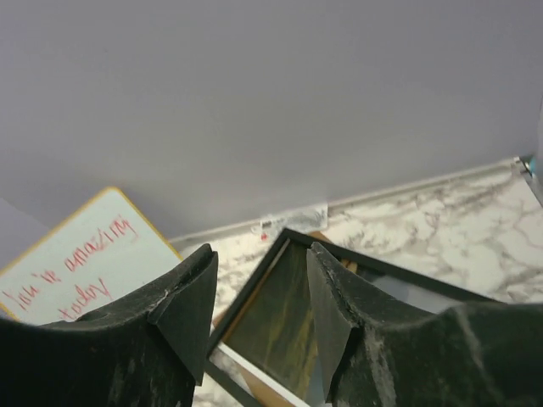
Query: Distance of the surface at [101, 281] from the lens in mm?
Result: 760 millimeters
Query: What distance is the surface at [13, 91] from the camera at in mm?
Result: 613 millimeters
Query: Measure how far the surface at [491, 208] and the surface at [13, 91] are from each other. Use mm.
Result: 921 millimeters
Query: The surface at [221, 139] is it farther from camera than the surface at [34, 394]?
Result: yes
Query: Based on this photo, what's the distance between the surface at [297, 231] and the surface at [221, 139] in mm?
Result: 258 millimeters
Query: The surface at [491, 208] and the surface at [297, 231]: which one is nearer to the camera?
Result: the surface at [491, 208]
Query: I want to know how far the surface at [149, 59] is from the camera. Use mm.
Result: 553 millimeters
